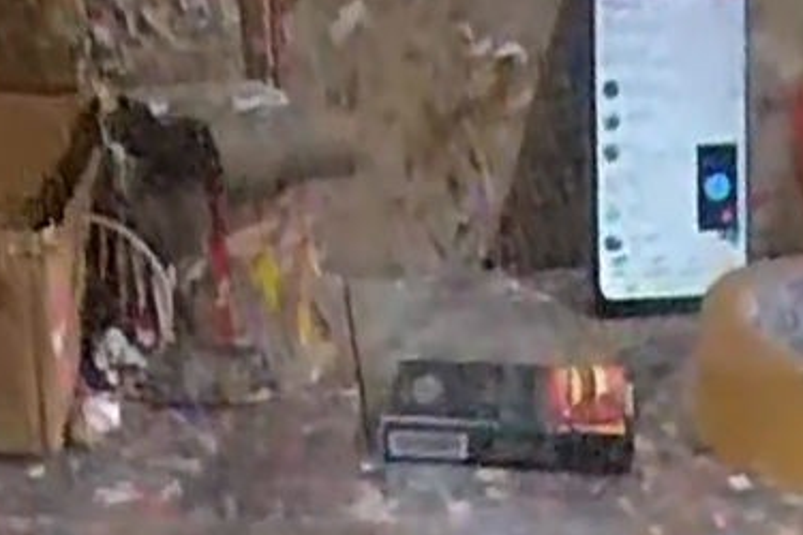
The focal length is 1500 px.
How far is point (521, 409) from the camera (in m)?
0.580
